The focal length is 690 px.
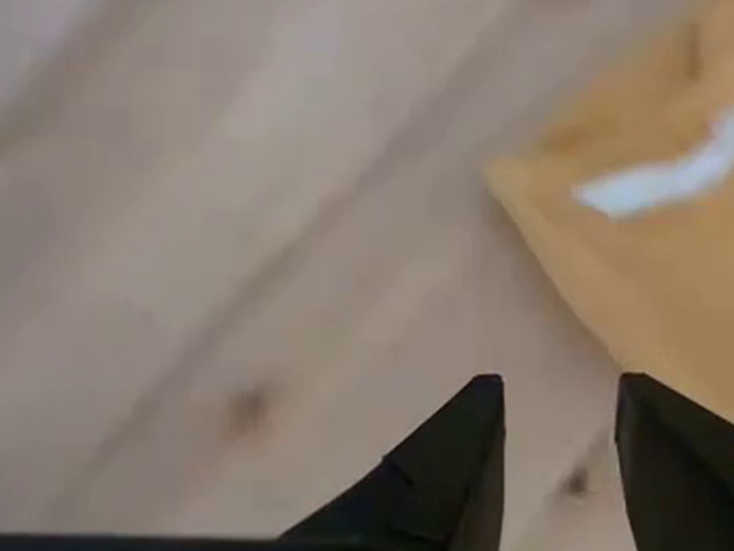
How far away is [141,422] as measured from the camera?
9.96 inches

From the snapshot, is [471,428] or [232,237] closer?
[471,428]

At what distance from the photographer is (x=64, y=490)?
0.26m

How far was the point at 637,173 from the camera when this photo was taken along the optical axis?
20.8 cm

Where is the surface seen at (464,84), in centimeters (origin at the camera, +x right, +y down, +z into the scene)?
(3.6, -6.9, 24.6)

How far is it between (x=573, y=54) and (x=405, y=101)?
2.49 inches

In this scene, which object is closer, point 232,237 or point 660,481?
point 660,481

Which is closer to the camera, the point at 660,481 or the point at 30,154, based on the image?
the point at 660,481

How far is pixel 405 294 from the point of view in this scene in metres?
0.24

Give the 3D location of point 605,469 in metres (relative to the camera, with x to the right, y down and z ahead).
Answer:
(0.085, 0.069, 0.234)

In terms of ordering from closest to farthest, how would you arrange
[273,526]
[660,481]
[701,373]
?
[660,481], [701,373], [273,526]

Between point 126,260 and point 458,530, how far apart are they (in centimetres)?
21.7

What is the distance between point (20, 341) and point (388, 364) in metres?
0.13

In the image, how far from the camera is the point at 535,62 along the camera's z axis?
0.24m

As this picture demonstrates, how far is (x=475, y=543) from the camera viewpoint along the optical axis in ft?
0.23

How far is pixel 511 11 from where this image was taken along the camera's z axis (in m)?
0.25

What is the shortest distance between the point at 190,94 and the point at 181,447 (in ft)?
0.41

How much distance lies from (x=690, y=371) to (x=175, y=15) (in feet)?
0.70

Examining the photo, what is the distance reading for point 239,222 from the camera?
25.2 centimetres

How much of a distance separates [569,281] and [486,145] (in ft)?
0.20

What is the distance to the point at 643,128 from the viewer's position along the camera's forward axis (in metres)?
0.21

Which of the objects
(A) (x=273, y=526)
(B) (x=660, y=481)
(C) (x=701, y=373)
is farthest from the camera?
(A) (x=273, y=526)

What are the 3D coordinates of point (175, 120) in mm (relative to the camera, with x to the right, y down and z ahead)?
(-66, -54, 256)
